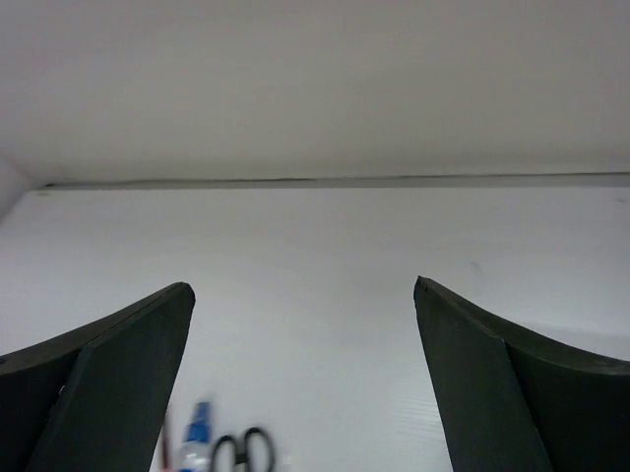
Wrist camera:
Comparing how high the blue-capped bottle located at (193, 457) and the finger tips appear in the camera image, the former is lower.
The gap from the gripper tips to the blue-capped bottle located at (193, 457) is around 29.5 cm.
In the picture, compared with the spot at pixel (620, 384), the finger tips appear higher.
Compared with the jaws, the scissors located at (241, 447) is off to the left.
